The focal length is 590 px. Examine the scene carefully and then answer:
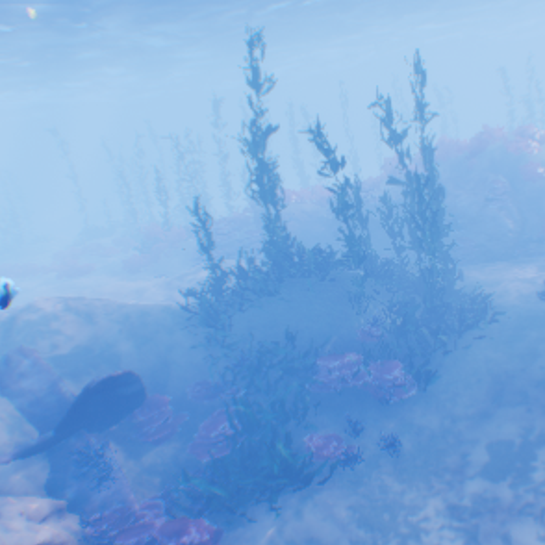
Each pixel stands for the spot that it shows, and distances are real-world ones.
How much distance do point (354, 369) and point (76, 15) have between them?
23067 millimetres

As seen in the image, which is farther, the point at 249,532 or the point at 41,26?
the point at 41,26

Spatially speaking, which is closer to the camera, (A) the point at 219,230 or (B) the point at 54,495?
(B) the point at 54,495

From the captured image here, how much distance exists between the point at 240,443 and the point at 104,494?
2819 millimetres

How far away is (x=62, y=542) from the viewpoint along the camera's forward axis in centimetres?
1124

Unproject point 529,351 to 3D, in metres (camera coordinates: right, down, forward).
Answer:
(6.29, 1.93, 13.67)

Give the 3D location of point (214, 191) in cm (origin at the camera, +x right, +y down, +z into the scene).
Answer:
(-625, -944, 7125)

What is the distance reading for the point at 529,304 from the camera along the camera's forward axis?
16234mm

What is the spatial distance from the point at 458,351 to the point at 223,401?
20.3 feet

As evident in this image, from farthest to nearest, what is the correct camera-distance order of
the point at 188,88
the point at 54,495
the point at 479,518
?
the point at 188,88 → the point at 54,495 → the point at 479,518

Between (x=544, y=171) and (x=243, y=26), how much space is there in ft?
75.4

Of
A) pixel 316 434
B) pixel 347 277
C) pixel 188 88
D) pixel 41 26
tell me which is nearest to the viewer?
pixel 316 434

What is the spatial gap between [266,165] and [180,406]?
6.75 meters

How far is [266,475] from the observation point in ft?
40.0

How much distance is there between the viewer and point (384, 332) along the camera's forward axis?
53.1 feet

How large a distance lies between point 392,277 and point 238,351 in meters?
5.89

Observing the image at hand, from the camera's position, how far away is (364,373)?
48.0 feet

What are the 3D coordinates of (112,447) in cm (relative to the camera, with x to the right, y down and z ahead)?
(-338, 384, 1390)

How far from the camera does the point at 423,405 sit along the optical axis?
13614 mm

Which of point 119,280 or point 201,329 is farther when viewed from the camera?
point 119,280

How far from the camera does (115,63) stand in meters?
47.3

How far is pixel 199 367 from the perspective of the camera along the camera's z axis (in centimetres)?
1617

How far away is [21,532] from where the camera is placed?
1109cm
